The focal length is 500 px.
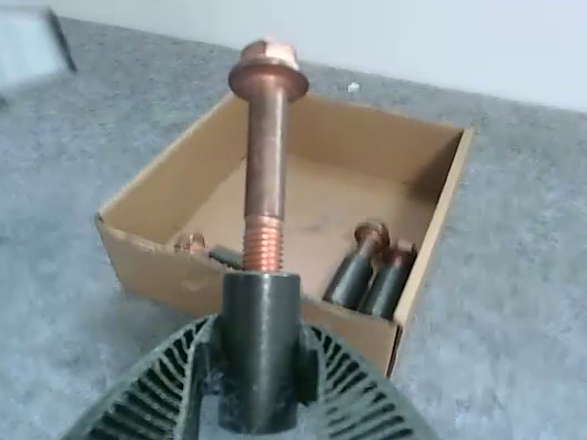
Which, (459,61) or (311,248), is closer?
(311,248)

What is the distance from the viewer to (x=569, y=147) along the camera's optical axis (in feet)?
1.231

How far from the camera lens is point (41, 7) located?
59.8cm

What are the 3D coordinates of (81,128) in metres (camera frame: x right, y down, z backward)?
(-0.171, -0.074, -0.406)

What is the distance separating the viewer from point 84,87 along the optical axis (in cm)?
46.0

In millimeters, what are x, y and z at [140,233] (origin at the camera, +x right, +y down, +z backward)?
(-84, 7, -273)

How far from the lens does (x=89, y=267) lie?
0.288 m

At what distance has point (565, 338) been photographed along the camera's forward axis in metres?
0.248

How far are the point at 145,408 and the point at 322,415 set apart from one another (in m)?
0.032

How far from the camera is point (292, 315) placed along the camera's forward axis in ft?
0.381

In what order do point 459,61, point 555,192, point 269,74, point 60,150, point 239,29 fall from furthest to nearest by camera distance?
point 239,29, point 459,61, point 60,150, point 555,192, point 269,74

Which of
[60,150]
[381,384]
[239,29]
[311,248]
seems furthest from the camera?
[239,29]

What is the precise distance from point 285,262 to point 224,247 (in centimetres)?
3.6

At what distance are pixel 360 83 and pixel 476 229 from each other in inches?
8.04

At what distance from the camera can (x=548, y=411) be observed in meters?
0.219

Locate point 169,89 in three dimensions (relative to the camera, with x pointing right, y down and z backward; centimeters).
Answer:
(-11.2, -11.8, -45.4)

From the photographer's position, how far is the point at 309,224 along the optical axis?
311 millimetres

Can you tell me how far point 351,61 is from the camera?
0.473 m

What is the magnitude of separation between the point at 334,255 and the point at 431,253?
73 millimetres

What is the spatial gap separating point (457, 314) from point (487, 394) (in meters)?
0.046

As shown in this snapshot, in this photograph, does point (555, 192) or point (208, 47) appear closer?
point (555, 192)

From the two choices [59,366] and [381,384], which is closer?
[381,384]

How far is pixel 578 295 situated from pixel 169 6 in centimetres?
45.9
